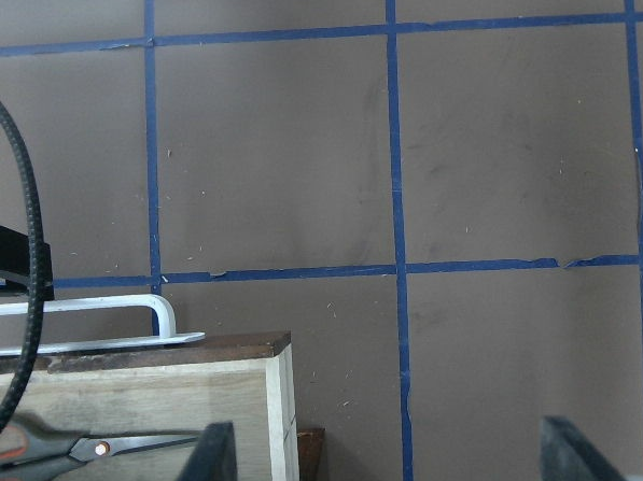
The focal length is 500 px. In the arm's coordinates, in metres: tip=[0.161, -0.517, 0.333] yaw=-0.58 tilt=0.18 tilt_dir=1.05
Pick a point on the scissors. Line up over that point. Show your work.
Scissors: pixel (37, 454)
Spot straight below the gripper: (367, 334)
Offset right in the picture: about -0.244 m
Offset up in the picture: about -0.070 m
Picture right, in the arm's axes = (cos(yaw), sin(yaw)) = (cos(-0.58), sin(-0.58)) = (0.836, -0.548)
Picture up, in the arm's axes = (-sin(yaw), cos(yaw)) = (0.548, 0.836)
Move = offset right * picture right + offset up * picture up = -0.244 * (0.836, -0.548) + (-0.070) * (0.548, 0.836) = (-0.242, 0.075) m
New position = tip + move = (0.161, -0.517) + (-0.242, 0.075) = (-0.081, -0.442) m
Length of the move = sqrt((-0.242)^2 + 0.075^2) = 0.253 m
Lined up before the move (within 0.02 m)? 0.253 >= 0.02, so no
